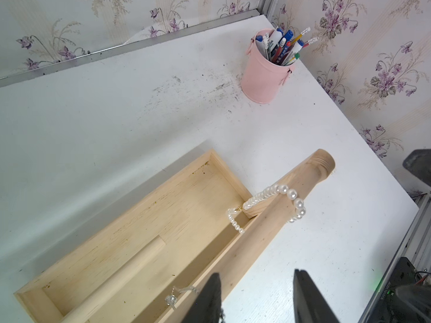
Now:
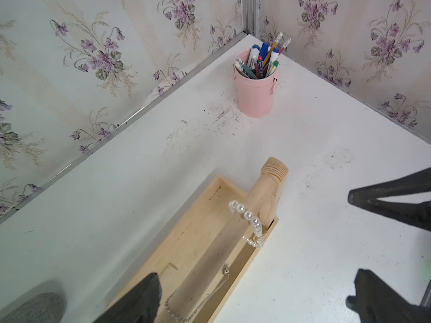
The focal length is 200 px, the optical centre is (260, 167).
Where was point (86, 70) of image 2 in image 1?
out of view
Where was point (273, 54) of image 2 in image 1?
[296, 45]
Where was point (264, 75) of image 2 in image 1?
[280, 63]
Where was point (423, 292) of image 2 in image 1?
[368, 300]
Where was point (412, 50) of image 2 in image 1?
[405, 92]
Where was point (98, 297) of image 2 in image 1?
[24, 259]
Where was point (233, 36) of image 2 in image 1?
[246, 9]
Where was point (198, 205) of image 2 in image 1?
[180, 175]
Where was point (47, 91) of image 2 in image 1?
out of view
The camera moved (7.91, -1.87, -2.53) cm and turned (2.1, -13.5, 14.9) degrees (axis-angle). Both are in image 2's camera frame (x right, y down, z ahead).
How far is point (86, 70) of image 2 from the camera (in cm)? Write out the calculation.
Same point in image 1: out of view, so can't triangulate
Depth ≈ 41.3 cm
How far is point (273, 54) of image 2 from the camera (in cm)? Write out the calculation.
Same point in image 1: (296, 45)
Lens distortion: small, but non-square pixels can throw off triangulation
Depth ≈ 40.9 cm
